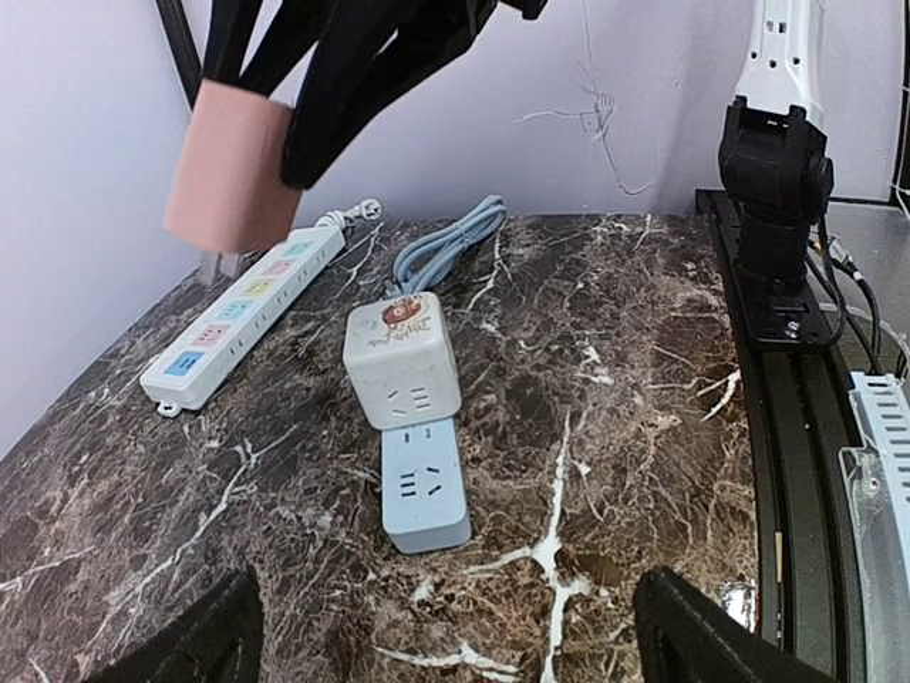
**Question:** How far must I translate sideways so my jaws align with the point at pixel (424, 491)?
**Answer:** 1.3 centimetres to the left

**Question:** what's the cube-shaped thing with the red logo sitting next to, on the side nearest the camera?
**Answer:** a pale blue power strip

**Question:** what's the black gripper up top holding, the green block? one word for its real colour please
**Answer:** pink

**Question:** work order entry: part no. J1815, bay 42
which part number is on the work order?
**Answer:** The part number is J1815.

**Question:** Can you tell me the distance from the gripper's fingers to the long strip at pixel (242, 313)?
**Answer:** Approx. 42.5 centimetres

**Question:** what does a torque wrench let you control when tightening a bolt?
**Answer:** how tight it gets

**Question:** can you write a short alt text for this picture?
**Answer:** A robot gripper holds up a small block over a dark marbled table with power strips on it.

